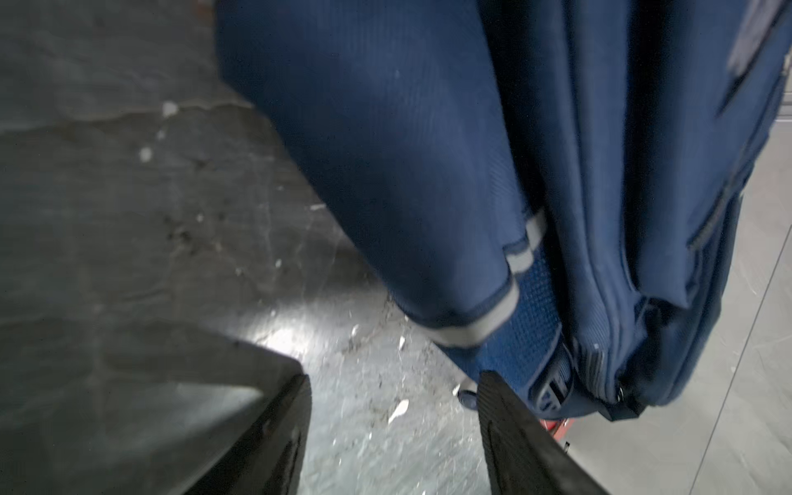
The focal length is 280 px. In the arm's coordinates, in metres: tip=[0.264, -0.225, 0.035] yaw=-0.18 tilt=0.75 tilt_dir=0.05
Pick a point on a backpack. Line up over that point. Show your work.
Backpack: at (524, 148)
Spot straight below the gripper: (363, 366)
Error right in the picture ≈ 0.038 m
Error up in the picture ≈ 0.076 m
Picture right, in the arm's axes = (cos(yaw), sin(yaw)) = (cos(-0.18), sin(-0.18)) = (0.984, -0.179)
Picture up, in the arm's axes = (-sin(yaw), cos(yaw)) = (0.179, 0.984)
Move = error right × picture right + error up × picture up = 0.038 × (0.984, -0.179) + 0.076 × (0.179, 0.984) = (0.051, 0.068) m
Goal = tip + move = (0.264, -0.225) + (0.051, 0.068) = (0.315, -0.157) m
Length of the move = √(0.051² + 0.068²) = 0.085 m
Lined up before moving (within 0.02 m)? 0.085 ≥ 0.02, so no
